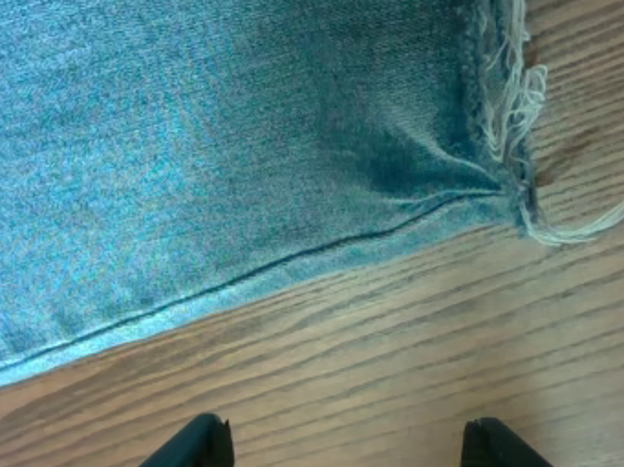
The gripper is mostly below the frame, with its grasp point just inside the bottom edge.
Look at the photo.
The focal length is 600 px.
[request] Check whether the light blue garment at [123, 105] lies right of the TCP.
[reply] No
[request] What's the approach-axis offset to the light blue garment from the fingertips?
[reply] 6.5 cm
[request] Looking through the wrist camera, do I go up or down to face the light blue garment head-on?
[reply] Up
